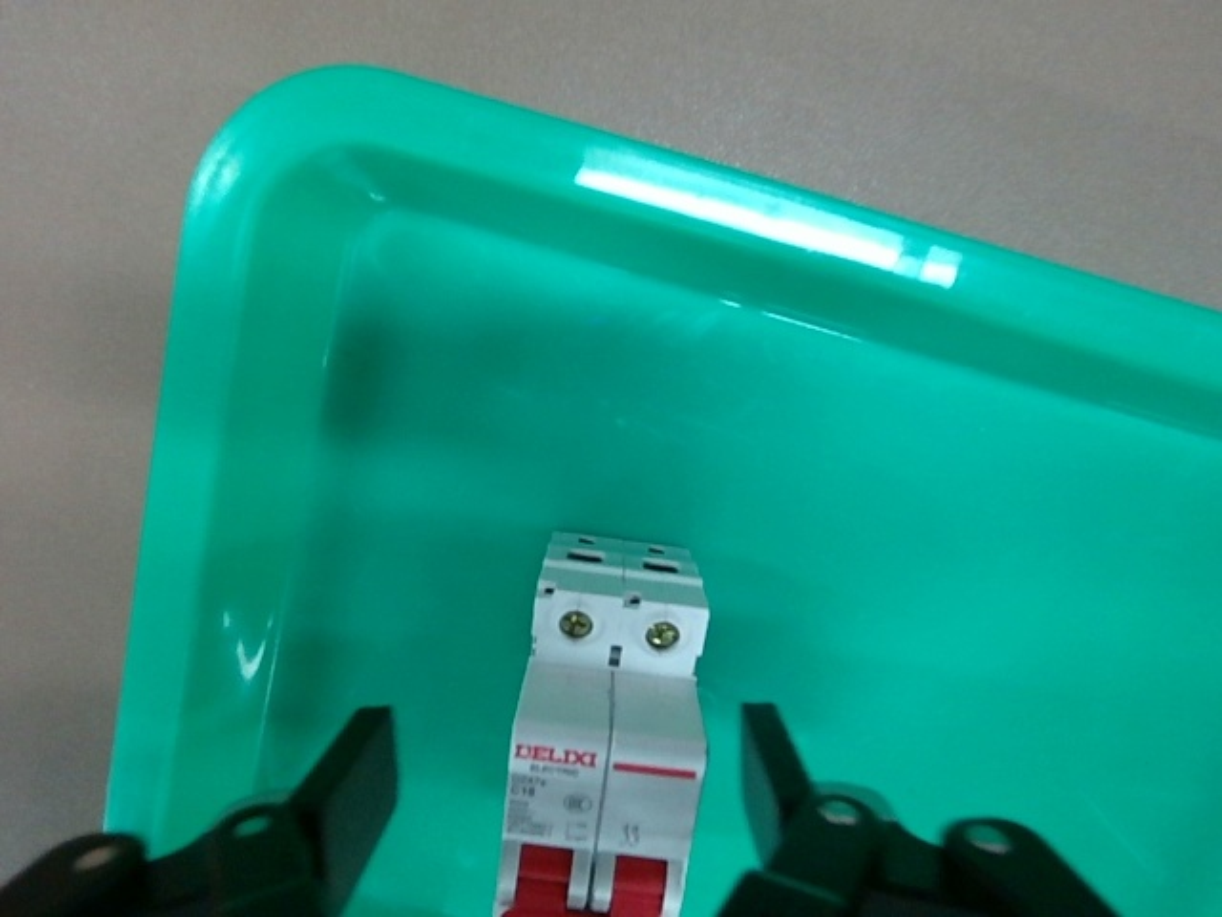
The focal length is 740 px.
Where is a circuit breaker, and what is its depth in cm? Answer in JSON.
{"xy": [611, 747], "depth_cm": 13.3}
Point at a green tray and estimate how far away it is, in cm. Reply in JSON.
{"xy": [251, 383], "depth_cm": 15.9}
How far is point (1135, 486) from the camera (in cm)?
18.5
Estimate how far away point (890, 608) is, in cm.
19.3
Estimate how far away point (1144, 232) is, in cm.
17.3
